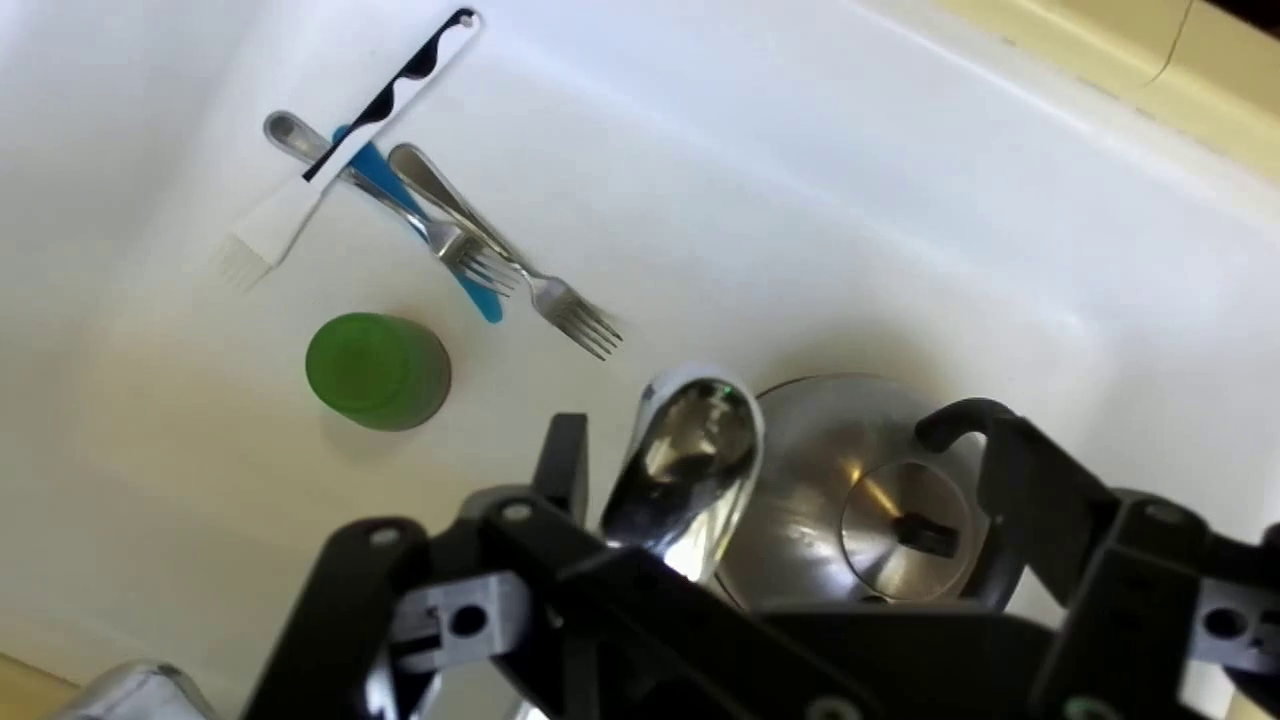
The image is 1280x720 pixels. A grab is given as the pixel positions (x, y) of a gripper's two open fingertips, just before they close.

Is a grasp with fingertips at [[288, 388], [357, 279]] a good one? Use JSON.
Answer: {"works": false, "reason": "slips"}

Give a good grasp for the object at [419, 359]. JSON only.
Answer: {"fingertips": [[369, 432], [389, 301]]}

